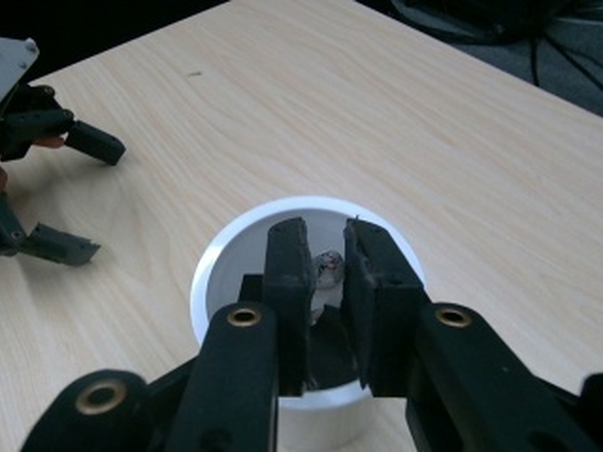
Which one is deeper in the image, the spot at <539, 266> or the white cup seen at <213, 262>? spot at <539, 266>
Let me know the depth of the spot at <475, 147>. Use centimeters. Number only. 32.7
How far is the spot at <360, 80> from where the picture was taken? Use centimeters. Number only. 38.5
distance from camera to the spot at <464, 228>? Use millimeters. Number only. 280
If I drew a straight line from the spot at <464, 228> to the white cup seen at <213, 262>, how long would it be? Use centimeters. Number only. 18.9
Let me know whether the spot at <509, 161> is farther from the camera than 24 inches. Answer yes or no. No
